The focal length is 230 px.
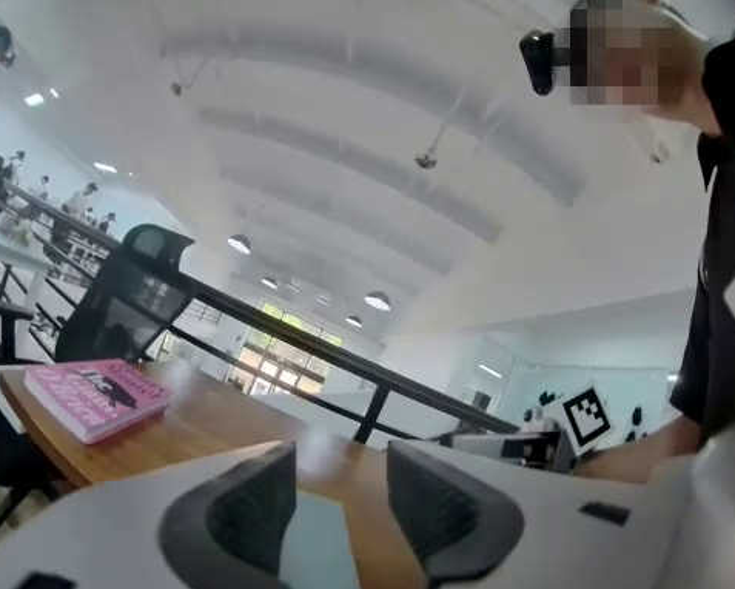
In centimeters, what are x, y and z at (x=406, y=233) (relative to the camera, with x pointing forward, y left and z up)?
(435.8, -72.2, 114.1)

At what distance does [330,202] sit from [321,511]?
4603 mm

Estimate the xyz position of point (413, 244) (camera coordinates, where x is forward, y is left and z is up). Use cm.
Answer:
(453.4, -89.7, 97.7)

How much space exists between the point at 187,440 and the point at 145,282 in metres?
0.673

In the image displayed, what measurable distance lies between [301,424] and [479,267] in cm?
408.0

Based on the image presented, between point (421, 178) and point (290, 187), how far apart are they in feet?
8.121

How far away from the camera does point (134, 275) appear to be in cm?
62.6

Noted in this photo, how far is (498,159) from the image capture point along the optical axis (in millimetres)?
2436

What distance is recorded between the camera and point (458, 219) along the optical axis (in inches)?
143.54

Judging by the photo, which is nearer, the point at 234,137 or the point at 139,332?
the point at 139,332

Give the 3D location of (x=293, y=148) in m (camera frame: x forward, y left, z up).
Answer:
(3.352, 1.105, 2.354)

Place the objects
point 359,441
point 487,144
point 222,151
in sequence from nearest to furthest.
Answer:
point 359,441 → point 487,144 → point 222,151

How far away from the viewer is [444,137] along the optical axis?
2.553m

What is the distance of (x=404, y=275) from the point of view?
18.276 feet

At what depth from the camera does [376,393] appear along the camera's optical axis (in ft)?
2.961

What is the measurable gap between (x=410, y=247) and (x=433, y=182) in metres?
1.552

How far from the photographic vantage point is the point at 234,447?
0.341 metres

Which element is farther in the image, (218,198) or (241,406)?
(218,198)

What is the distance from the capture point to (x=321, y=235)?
529.4 centimetres

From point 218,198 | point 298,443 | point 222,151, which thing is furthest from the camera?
point 218,198

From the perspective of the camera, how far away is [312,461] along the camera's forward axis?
43.4 cm

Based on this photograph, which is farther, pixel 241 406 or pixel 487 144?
pixel 487 144

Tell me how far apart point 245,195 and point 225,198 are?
0.723 meters
